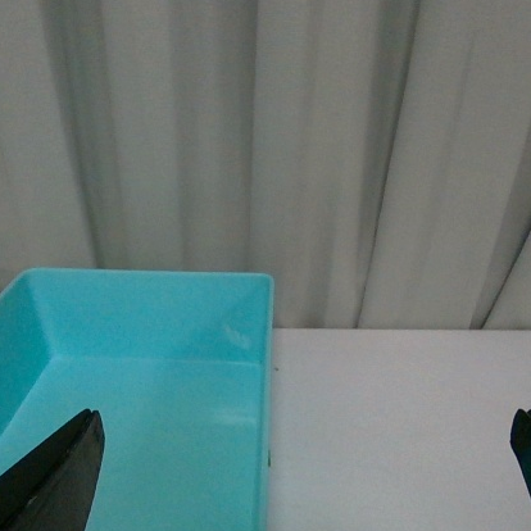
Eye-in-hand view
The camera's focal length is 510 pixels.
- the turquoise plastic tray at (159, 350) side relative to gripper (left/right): Left.
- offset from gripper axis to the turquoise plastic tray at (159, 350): 10.6 centimeters left, 23.4 centimeters down.
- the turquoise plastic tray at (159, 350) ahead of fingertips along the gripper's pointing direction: 35.7 centimeters.
